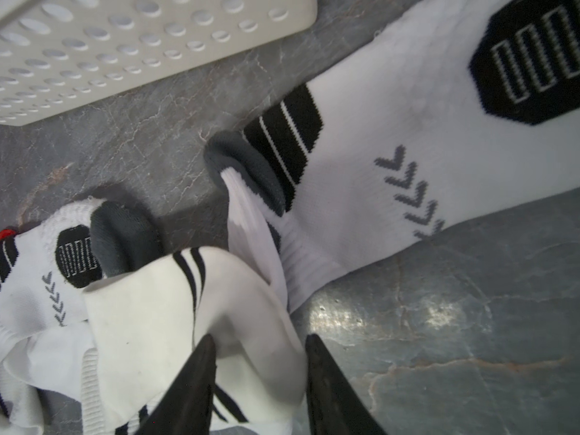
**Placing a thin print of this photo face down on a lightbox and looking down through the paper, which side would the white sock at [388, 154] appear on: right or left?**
left

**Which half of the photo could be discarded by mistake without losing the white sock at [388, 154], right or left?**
left

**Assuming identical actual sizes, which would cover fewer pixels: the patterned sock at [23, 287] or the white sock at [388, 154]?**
the patterned sock

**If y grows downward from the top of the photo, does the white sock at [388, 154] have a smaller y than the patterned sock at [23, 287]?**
yes

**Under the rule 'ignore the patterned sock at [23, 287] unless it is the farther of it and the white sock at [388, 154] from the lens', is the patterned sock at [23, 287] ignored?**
no

